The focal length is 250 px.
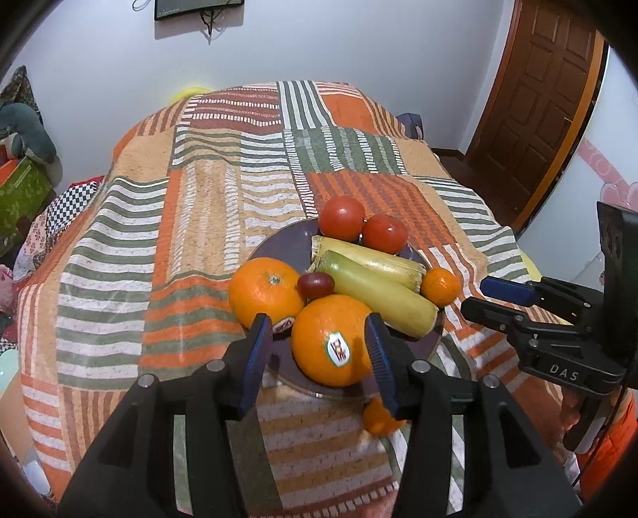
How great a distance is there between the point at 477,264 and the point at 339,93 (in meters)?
0.520

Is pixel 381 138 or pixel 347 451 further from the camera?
pixel 381 138

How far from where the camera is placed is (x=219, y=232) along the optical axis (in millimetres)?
256

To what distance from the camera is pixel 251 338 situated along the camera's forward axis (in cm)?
9.5

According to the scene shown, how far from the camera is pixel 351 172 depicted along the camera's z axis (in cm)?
36.5

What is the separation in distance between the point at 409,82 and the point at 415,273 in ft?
5.165

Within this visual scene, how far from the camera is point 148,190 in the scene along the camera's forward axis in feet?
0.916

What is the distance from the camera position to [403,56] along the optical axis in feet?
3.387

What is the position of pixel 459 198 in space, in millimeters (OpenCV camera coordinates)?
(242, -102, 369)

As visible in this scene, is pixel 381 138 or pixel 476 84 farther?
pixel 476 84

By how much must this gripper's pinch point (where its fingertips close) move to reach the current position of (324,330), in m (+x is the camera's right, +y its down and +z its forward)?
(0.003, 0.011, 0.017)

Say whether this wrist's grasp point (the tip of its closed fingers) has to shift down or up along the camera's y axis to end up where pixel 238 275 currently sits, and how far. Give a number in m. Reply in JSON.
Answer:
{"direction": "up", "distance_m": 0.021}

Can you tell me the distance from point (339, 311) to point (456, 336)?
13.5cm

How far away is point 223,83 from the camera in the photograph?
2.928 feet

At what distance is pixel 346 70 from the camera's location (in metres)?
1.046

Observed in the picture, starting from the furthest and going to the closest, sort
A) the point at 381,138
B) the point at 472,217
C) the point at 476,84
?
the point at 476,84, the point at 381,138, the point at 472,217

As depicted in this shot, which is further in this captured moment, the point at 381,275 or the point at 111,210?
the point at 111,210

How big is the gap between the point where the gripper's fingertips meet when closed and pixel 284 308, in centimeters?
4.8

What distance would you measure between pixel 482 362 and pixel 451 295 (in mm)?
79

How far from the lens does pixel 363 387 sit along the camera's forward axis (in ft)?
0.545

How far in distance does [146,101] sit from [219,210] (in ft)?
3.635

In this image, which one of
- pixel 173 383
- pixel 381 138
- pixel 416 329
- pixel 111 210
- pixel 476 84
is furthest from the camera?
pixel 476 84

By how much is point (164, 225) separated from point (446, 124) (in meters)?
2.054

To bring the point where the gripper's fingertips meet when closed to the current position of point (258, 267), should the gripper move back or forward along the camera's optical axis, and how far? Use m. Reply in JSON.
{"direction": "forward", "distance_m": 0.051}

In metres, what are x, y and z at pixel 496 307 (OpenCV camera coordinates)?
(0.123, 0.035, 0.137)

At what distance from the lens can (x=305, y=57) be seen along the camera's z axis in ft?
3.032

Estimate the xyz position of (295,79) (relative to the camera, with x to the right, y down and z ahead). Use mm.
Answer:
(-127, -908, 1013)
